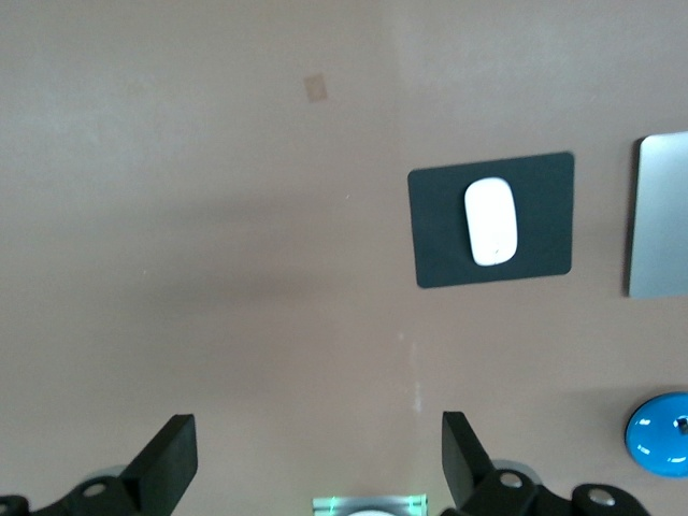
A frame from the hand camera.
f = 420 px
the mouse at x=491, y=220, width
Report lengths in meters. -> Probably around 0.060m.
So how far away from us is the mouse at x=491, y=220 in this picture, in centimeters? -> I'd say 53.5cm.
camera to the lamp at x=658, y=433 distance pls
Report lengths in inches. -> I'd say 24.4in.
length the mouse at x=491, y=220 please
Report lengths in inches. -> I'd say 4.5in.
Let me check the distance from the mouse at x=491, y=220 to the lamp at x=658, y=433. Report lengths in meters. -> Somewhere around 0.428m.
